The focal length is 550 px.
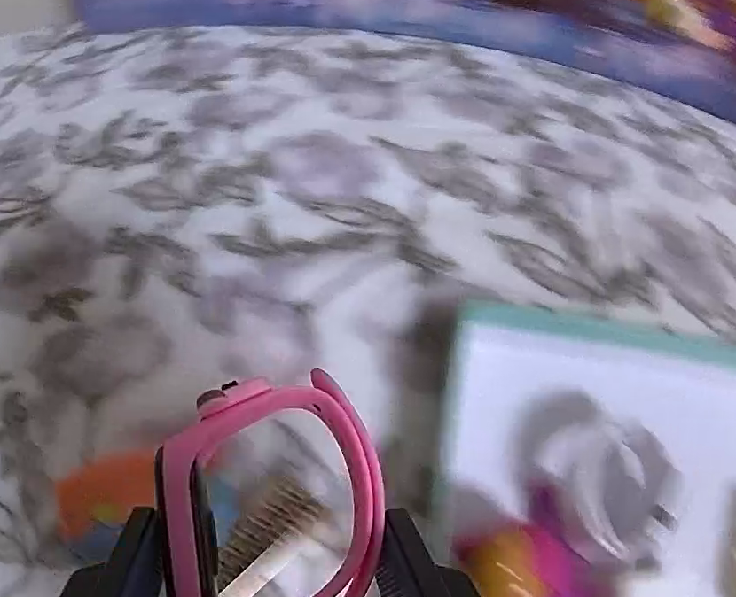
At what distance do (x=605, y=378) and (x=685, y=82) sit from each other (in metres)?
0.294

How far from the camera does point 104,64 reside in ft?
1.188

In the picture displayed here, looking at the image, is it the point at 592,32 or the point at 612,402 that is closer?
the point at 612,402

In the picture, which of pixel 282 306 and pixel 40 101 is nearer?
pixel 282 306

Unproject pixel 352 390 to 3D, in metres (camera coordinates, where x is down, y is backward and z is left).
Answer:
(0.039, -0.231, 0.006)

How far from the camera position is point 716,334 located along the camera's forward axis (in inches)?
10.36

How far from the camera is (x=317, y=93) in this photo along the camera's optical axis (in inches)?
13.29

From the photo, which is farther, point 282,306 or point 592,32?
point 592,32

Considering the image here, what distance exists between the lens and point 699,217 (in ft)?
1.009

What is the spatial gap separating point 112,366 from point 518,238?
21.4cm

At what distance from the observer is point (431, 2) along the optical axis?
1.192ft

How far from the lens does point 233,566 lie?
174mm

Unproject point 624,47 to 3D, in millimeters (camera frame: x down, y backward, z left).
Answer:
(-198, -360, -206)

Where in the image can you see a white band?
(600, 471)

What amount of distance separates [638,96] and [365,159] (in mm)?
249

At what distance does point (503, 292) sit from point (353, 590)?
0.182 m

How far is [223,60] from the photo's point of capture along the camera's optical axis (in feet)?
1.179

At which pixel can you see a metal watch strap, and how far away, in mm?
(260, 578), 174 mm

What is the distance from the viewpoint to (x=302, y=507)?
18.9 centimetres
